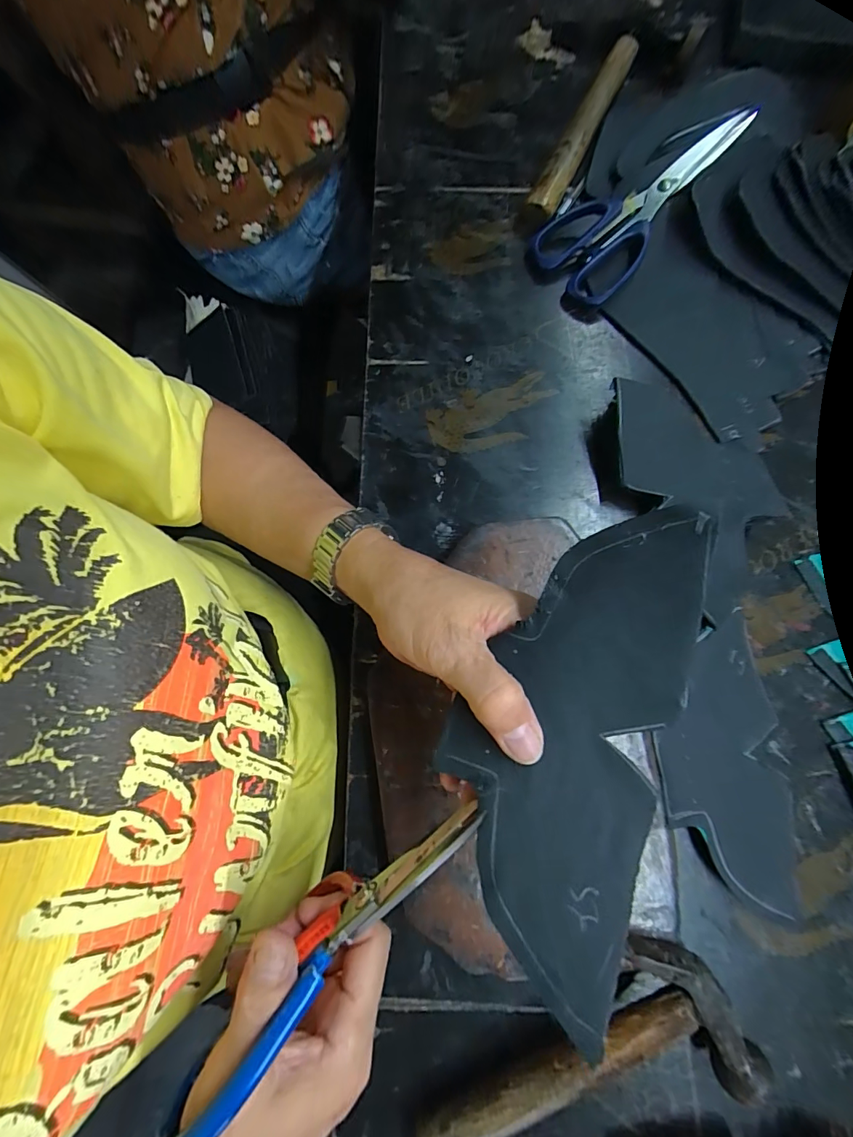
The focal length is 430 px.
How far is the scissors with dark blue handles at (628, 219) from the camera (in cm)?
34.2
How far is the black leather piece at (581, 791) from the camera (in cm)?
17.0
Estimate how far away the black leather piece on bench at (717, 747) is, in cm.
27.5
